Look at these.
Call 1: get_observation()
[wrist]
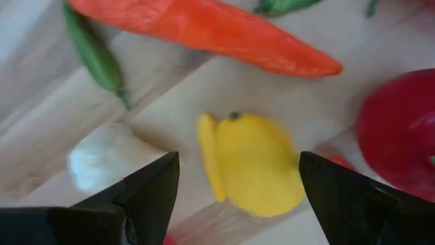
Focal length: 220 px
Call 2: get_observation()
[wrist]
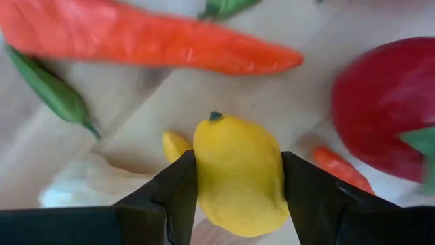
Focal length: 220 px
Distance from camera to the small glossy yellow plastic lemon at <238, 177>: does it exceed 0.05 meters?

yep

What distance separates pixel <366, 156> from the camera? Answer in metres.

0.103 meters

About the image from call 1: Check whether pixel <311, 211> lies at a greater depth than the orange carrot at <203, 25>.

yep

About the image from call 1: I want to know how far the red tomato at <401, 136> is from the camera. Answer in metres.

0.097 meters

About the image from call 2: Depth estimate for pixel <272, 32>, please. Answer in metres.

0.127 meters

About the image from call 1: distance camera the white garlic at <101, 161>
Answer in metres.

0.124 meters

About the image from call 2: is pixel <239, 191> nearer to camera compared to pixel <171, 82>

yep

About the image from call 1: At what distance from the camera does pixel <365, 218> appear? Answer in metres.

0.065 meters

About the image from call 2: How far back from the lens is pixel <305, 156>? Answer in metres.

0.152 meters

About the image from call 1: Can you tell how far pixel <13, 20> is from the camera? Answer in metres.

0.130 meters

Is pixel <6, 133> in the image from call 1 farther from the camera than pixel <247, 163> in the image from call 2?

yep

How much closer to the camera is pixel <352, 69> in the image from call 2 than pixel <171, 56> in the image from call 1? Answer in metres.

0.028 meters

